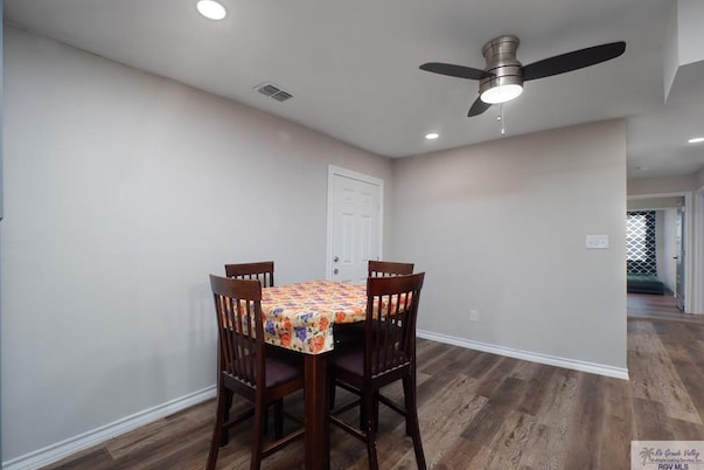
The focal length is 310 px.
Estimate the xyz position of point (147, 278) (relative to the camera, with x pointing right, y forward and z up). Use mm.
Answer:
(-1387, 2085, -295)

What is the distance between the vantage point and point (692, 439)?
2.01 meters

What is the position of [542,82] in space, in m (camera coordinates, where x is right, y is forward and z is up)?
(1.38, 2.30, 1.11)

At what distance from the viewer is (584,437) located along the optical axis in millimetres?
2025

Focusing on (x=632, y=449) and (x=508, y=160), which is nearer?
(x=632, y=449)

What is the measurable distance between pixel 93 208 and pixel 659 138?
5.30 m

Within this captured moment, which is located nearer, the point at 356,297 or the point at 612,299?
the point at 356,297

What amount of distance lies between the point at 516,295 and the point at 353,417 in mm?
2256

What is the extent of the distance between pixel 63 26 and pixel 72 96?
36 centimetres

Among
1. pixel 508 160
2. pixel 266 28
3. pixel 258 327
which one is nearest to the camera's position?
pixel 258 327

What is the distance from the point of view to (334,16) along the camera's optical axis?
160 cm

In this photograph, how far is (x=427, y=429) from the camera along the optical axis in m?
2.08

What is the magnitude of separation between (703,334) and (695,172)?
2.75 meters

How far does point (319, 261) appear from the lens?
133 inches

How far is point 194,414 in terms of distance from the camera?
7.22ft

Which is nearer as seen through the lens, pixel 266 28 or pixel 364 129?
pixel 266 28

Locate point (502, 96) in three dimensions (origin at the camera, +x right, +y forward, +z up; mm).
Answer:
(859, 1804, 793)

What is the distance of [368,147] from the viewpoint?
390 cm

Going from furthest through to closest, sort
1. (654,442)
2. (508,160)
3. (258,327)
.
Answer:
(508,160) → (654,442) → (258,327)

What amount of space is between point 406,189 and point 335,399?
281 centimetres

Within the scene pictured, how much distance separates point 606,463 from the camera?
5.89ft

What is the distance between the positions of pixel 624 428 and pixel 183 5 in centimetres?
361

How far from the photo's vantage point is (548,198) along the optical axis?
10.8 feet
